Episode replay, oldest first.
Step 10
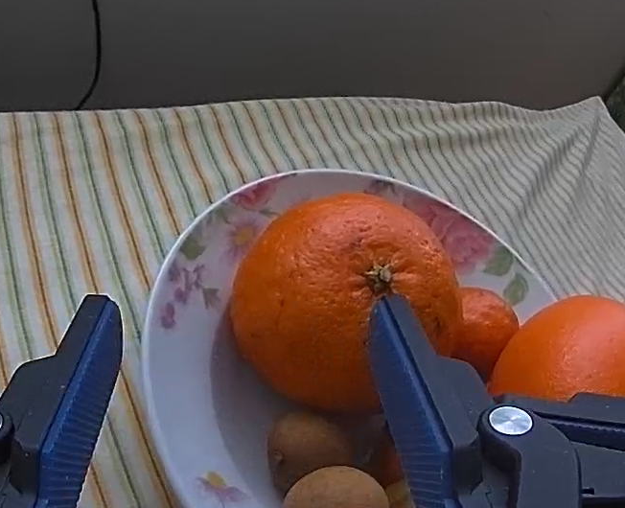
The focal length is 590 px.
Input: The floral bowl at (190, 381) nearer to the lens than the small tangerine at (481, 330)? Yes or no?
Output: yes
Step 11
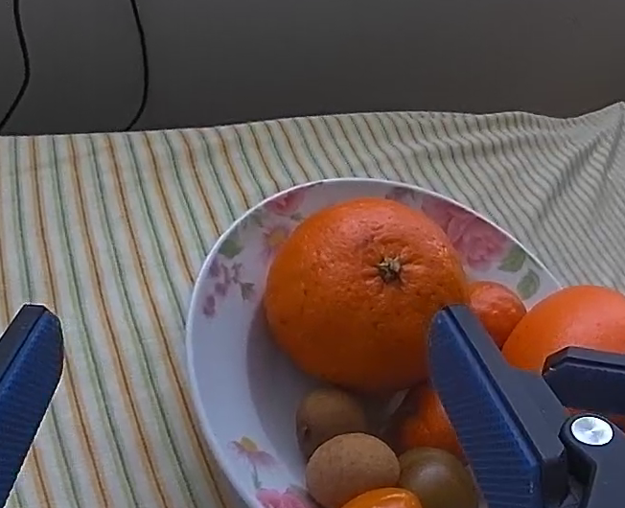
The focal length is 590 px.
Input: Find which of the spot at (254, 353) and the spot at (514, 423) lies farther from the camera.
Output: The spot at (254, 353), I'd say.
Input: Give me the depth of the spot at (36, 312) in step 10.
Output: 18.4 centimeters or so.
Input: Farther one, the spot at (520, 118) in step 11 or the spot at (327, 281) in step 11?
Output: The spot at (520, 118) in step 11 is more distant.
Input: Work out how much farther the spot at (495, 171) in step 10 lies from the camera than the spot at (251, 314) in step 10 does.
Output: By about 17.6 centimeters.
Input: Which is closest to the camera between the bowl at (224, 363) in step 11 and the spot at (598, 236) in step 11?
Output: The bowl at (224, 363) in step 11 is closest.
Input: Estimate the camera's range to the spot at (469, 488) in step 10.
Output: About 8.0 centimeters from the camera.
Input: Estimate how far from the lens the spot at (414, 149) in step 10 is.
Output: It's 32.8 centimeters away.
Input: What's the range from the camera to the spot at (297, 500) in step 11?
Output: 17.5 centimeters or so.
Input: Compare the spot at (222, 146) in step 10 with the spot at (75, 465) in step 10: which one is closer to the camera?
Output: That's the spot at (75, 465) in step 10.
